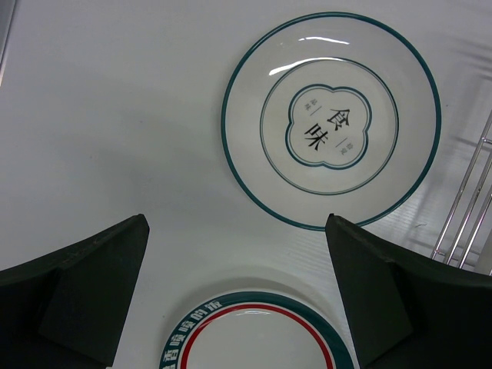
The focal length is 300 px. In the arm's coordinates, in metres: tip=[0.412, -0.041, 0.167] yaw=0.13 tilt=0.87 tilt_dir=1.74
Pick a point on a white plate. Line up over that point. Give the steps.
White plate: at (332, 108)
Going straight down, the gripper lands at: (249, 203)
Offset right in the image ≈ 0.083 m
Offset up in the image ≈ 0.092 m
Image right, in the arm's axes = (cos(yaw), sin(yaw)) = (cos(0.13), sin(0.13)) = (0.992, 0.130)
Image up, in the arm's axes = (-sin(yaw), cos(yaw)) = (-0.130, 0.992)
Move = offset right × image right + offset up × image up = 0.083 × (0.992, 0.130) + 0.092 × (-0.130, 0.992) = (0.070, 0.102) m
Target = tip + move = (0.412, -0.041) + (0.070, 0.102) = (0.482, 0.061) m
Length of the move = √(0.070² + 0.102²) = 0.124 m
Lined up already (within 0.02 m)? 0.124 ≥ 0.02, so no
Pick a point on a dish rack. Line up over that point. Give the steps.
Dish rack: at (450, 255)
Going straight down, the gripper lands at: (249, 203)
Offset right in the image ≈ 0.199 m
Offset up in the image ≈ -0.053 m
Image right, in the arm's axes = (cos(yaw), sin(yaw)) = (cos(0.13), sin(0.13)) = (0.992, 0.130)
Image up, in the arm's axes = (-sin(yaw), cos(yaw)) = (-0.130, 0.992)
Move = offset right × image right + offset up × image up = 0.199 × (0.992, 0.130) + (-0.053) × (-0.130, 0.992) = (0.204, -0.027) m
Target = tip + move = (0.412, -0.041) + (0.204, -0.027) = (0.616, -0.068) m
Length of the move = √(0.204² + (-0.027)²) = 0.206 m
Lined up already (within 0.02 m)? 0.206 ≥ 0.02, so no
